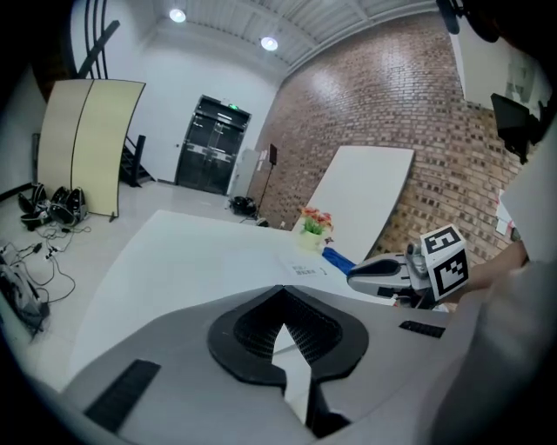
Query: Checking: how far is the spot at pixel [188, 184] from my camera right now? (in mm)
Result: Approximately 4067 millimetres.
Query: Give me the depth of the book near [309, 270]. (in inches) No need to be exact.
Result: Its depth is about 17 inches.
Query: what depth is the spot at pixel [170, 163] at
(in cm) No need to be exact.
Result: Approximately 343 centimetres.
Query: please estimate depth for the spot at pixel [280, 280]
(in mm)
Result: Its depth is about 328 millimetres.
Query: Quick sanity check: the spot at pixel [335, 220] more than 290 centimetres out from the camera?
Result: nope
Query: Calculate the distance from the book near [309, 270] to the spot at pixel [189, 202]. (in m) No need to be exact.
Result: approx 3.57 metres
